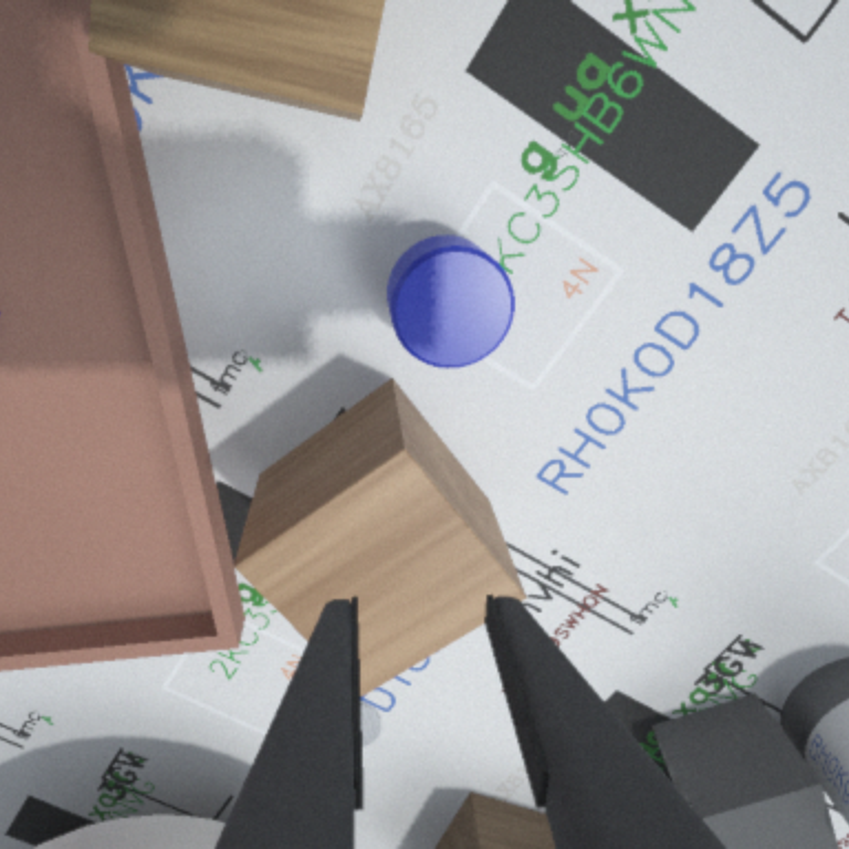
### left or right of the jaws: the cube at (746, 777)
right

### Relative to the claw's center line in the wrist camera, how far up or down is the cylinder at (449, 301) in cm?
up by 2

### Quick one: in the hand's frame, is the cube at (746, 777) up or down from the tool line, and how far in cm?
down by 13

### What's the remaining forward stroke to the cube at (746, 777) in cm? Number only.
8

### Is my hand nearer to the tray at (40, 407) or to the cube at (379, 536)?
cube

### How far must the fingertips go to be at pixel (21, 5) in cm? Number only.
17

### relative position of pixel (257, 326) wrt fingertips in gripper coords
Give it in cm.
left by 4 / up by 1 / forward by 11

